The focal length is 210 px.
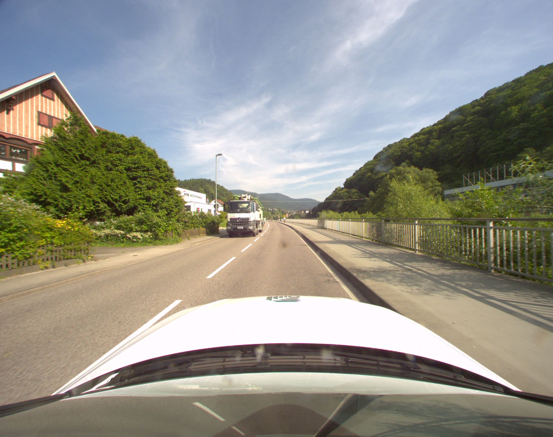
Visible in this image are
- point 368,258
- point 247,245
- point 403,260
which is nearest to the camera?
point 403,260

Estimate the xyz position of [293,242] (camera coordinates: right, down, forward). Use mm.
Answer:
(839, 1563, 12840)

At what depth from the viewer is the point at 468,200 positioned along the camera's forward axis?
5.96 metres

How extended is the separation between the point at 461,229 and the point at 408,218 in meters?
3.59

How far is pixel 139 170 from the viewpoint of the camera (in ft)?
53.7

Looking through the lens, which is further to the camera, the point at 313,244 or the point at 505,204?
the point at 313,244

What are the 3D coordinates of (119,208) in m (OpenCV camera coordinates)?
(-11.13, -0.59, 14.30)

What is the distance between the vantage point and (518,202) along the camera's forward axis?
11.8 ft

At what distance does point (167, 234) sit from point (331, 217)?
16046 mm

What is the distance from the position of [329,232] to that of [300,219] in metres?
26.2

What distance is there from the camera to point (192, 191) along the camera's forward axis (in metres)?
43.8

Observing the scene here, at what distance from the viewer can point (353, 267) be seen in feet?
17.7

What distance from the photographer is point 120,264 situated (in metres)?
7.34

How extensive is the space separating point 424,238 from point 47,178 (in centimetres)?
1966

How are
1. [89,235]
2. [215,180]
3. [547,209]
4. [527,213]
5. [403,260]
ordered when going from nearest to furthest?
1. [547,209]
2. [527,213]
3. [403,260]
4. [89,235]
5. [215,180]

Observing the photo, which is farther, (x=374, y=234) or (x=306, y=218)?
(x=306, y=218)

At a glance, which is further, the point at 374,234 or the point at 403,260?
the point at 374,234

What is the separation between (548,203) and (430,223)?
4430 mm

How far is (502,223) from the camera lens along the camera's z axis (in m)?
4.96

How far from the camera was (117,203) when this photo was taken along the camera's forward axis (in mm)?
14162

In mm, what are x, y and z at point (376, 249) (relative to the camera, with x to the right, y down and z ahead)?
(3826, 1255, 8199)

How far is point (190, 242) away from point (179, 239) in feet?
2.72

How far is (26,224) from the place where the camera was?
5.49m
